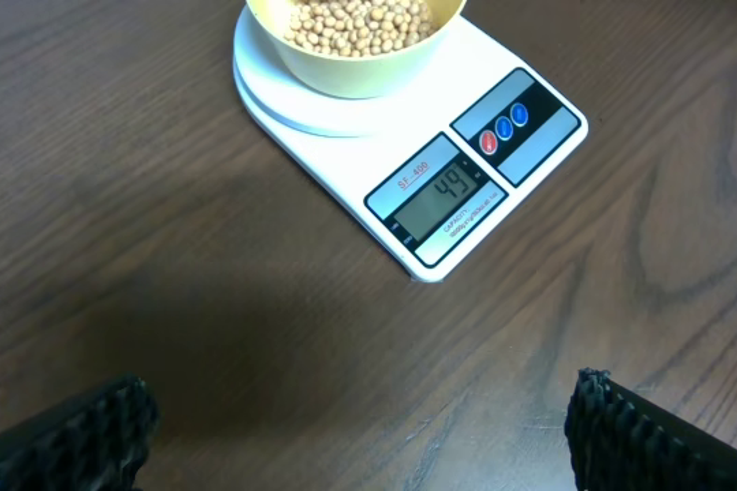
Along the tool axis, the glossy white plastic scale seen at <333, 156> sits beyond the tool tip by 18.3 cm.
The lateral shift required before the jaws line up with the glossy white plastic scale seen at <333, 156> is 1.8 cm to the left.
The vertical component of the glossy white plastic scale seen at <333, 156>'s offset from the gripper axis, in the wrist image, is 0.6 cm up.
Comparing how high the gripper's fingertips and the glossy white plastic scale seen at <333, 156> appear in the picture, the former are lower.
